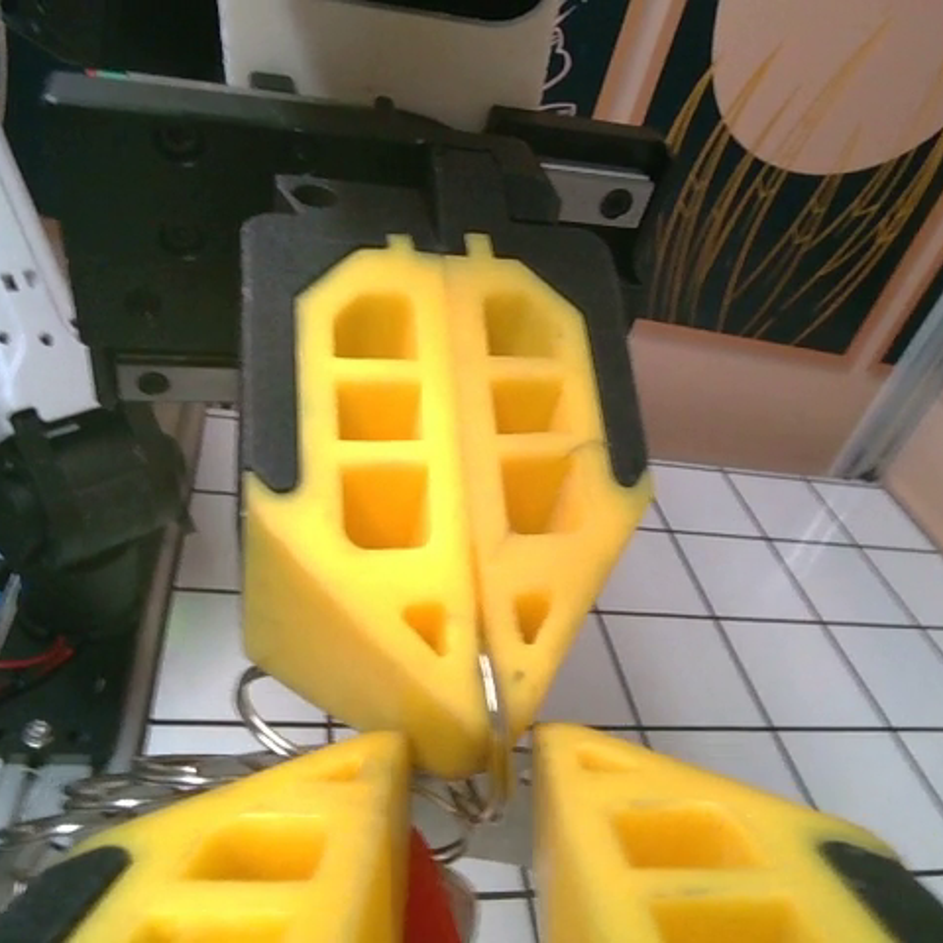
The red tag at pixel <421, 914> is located 1.7 centimeters from the end effector's fingertips.
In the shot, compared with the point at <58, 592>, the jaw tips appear lower.
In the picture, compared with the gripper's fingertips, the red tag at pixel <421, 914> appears lower.
